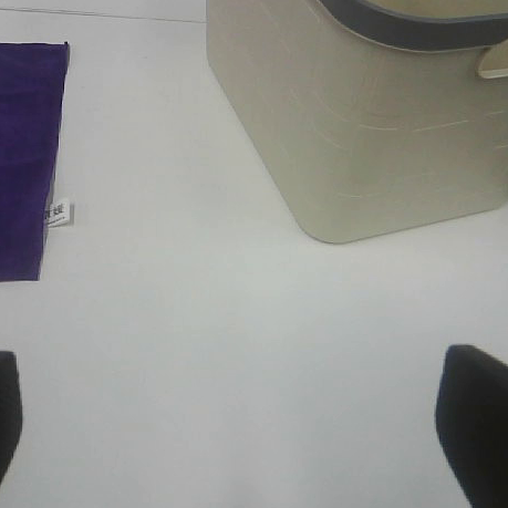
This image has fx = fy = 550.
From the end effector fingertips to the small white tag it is 37.2 centimeters.
